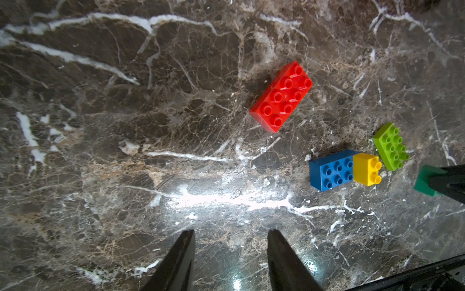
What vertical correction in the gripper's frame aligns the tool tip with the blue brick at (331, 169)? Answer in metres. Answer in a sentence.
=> It's 0.023m down.
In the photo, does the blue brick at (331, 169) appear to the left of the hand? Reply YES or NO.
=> NO
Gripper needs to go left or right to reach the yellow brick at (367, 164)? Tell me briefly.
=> Right for the yellow brick at (367, 164).
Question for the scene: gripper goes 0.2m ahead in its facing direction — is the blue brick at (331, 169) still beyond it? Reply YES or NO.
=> NO
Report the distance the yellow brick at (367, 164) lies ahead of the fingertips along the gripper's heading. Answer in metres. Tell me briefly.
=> 0.095m forward.
